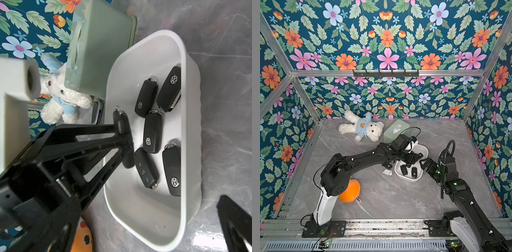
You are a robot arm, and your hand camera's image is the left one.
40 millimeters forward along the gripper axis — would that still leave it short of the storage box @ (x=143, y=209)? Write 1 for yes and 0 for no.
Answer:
1
